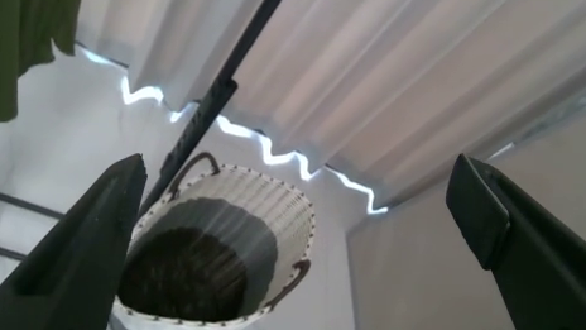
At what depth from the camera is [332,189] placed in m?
1.839

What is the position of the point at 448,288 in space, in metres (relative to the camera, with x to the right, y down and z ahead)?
(0.483, 0.385, 1.281)

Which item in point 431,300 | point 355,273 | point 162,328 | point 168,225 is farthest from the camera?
point 355,273

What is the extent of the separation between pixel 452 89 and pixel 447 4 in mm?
331

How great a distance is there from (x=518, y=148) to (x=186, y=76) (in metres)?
1.127

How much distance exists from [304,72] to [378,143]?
465mm

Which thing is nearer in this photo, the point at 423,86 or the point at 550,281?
the point at 550,281

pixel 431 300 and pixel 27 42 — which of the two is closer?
pixel 27 42

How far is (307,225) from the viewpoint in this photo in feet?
3.275

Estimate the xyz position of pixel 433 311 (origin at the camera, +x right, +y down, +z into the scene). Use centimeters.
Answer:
(43.9, 45.9, 128.4)

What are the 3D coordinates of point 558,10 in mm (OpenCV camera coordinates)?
(803, -466, 1287)

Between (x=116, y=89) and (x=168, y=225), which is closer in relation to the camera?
(x=168, y=225)

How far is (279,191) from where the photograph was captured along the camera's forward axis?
3.386 ft

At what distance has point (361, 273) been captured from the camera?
5.242 ft

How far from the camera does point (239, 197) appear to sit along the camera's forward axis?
1.044 metres

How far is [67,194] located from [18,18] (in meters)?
0.660

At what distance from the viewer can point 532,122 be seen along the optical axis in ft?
4.857

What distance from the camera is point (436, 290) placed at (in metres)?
1.314

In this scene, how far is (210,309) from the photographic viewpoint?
1.164 metres

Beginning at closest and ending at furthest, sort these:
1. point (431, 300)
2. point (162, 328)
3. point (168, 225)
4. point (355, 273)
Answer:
point (162, 328) → point (168, 225) → point (431, 300) → point (355, 273)

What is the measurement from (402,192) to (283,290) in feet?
4.139

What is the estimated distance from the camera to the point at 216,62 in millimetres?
1435

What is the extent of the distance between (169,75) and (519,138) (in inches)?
50.51
